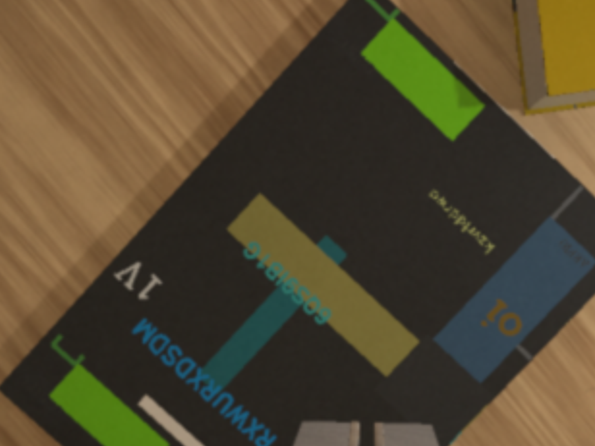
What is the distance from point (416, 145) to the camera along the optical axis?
18.4 centimetres

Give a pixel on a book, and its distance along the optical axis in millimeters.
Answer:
(319, 286), 188 millimeters

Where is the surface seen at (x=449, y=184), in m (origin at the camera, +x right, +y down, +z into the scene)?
(0.061, -0.015, 0.181)

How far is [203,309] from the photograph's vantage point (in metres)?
0.20

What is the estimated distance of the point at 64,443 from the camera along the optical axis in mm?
201

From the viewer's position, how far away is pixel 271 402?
188mm

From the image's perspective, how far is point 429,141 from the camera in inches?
7.22

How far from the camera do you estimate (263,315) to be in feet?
0.63

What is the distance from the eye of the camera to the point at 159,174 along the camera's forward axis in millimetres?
210

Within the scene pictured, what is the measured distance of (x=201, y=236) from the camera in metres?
0.20

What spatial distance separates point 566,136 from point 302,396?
0.510 ft

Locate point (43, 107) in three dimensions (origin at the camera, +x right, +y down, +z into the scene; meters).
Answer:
(-0.104, -0.047, 0.219)

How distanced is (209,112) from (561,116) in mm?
148
